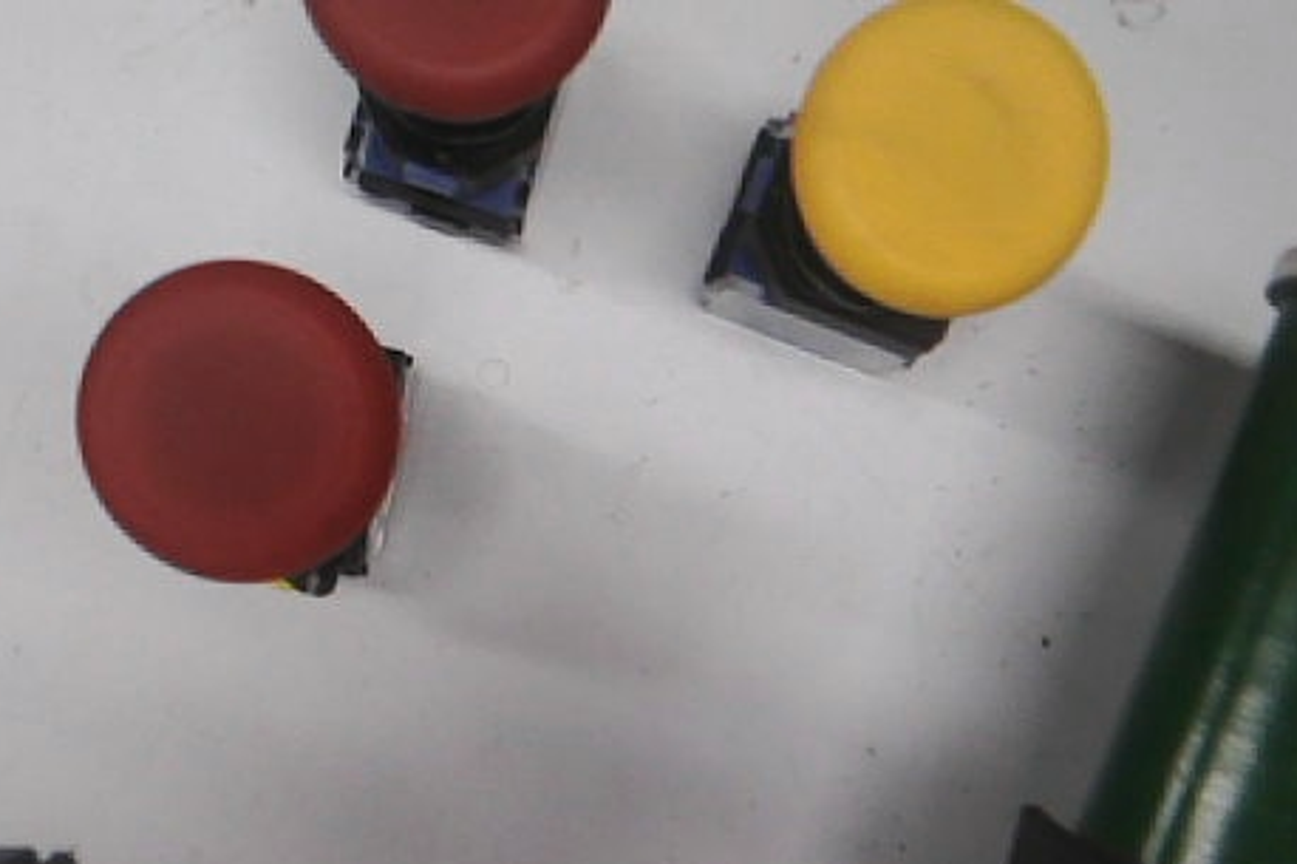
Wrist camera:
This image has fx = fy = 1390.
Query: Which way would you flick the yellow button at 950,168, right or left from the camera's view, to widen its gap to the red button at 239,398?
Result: right
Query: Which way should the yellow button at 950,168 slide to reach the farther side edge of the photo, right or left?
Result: left
